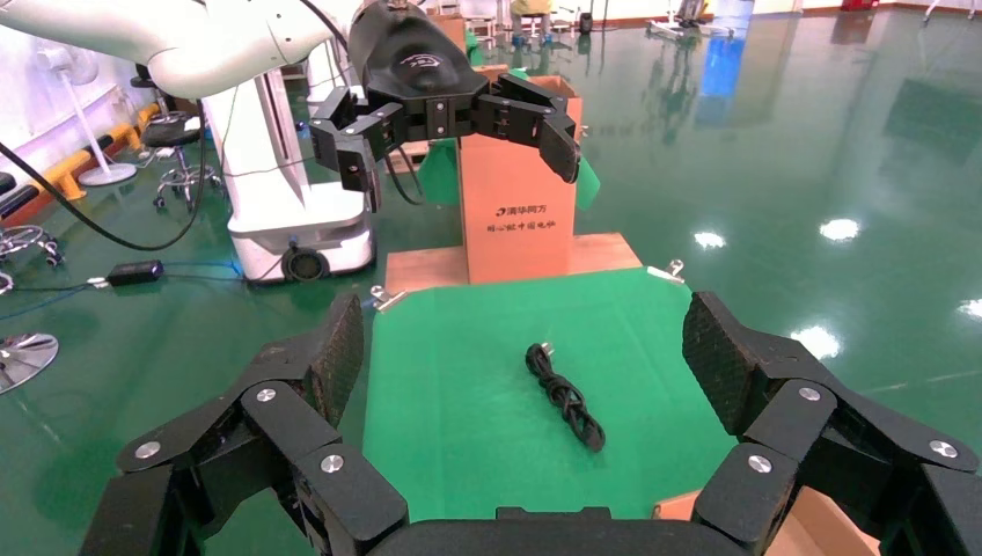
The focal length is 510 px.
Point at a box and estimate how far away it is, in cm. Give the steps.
Position in the image: (517, 197)
Opposite edges: (462, 210), (575, 202)
Size in pixels = √((575 − 462)² + (210 − 202)²) = 113 px
Actual size ≈ 41.5 cm
Distance = focal length × actual size / size in pixels = 510 × 41.5 / 113 = 187.3 cm
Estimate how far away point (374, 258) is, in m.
2.503
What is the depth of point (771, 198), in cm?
251.3
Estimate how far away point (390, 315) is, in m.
0.930
